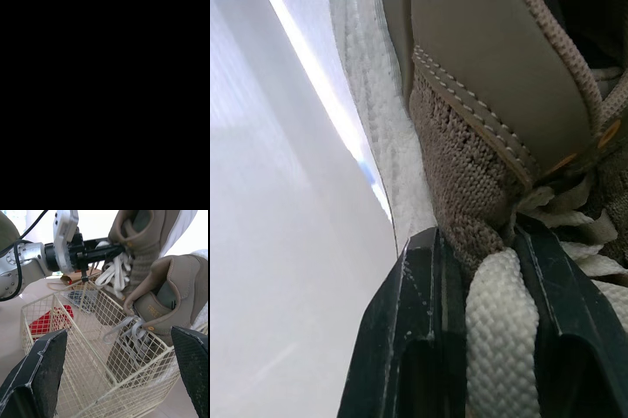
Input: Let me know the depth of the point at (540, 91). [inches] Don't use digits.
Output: Two inches
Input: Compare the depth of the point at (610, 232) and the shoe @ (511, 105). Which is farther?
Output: The point at (610, 232)
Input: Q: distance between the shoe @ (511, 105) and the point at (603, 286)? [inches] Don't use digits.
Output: Two inches
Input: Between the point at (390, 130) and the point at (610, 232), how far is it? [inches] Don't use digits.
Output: Three inches
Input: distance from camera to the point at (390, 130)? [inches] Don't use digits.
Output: Four inches
